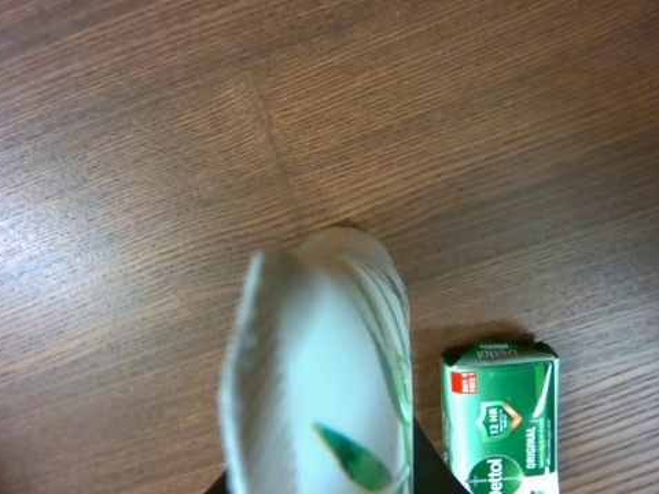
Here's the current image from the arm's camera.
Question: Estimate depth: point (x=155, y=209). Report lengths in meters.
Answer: 0.234

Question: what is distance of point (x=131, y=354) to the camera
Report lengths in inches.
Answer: 9.7

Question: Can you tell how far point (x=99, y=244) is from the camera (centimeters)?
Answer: 23.8

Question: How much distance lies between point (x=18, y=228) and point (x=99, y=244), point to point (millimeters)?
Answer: 43

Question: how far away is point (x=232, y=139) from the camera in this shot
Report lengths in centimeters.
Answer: 22.7

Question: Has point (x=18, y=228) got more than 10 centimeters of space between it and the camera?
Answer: yes

